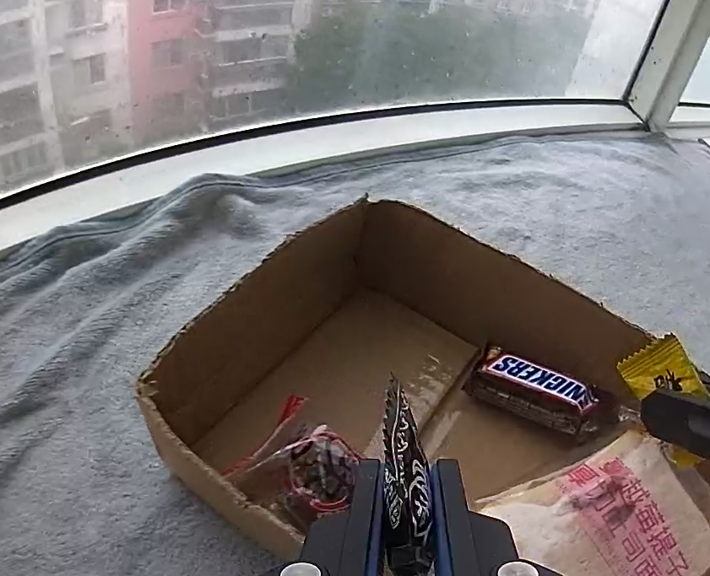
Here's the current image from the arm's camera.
1. Can you tell how much farther the camera is from the spot at (156, 331) than from the spot at (11, 417)?
5.4 centimetres
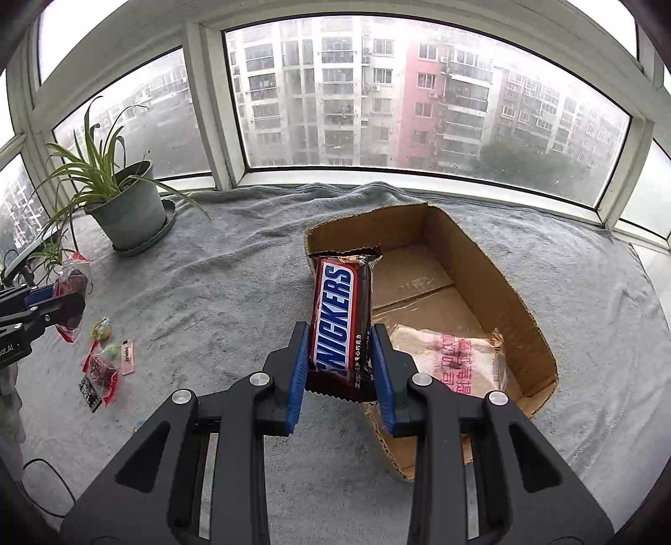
2. Can you tell how much farther the camera is from the spot at (248, 203) than from the spot at (440, 413)?
35.6 centimetres
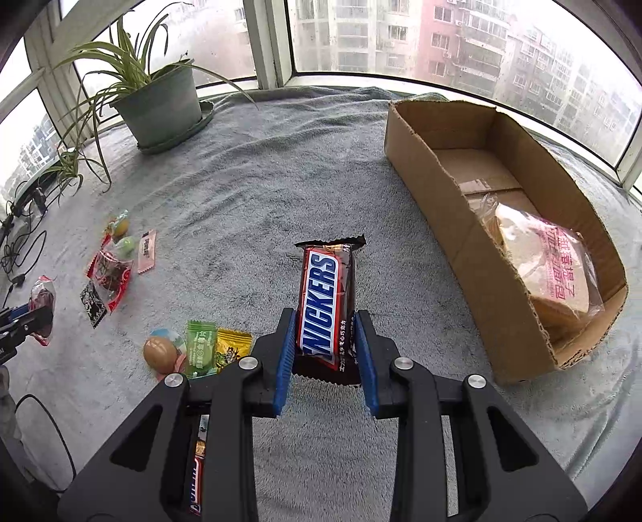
3. Can you tell how much farther the camera is from the spot at (303, 82) than from the spot at (116, 340)?
20.5 centimetres
